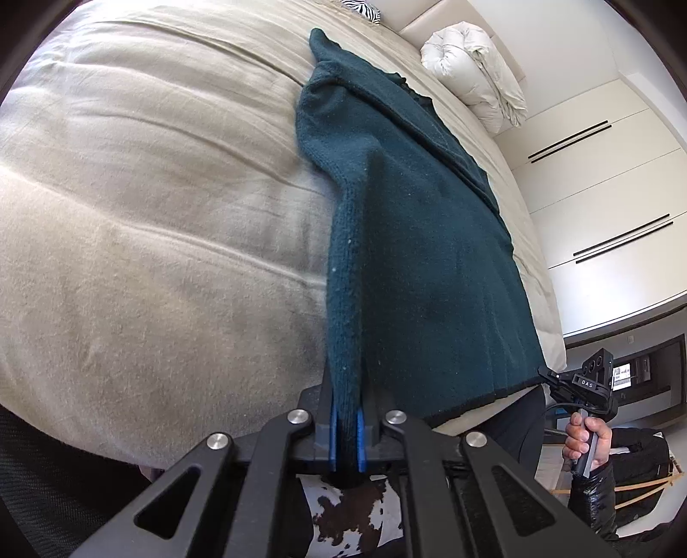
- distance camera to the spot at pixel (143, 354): 7.2cm.
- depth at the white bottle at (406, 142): Not in view.
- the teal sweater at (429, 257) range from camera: 20.5cm.
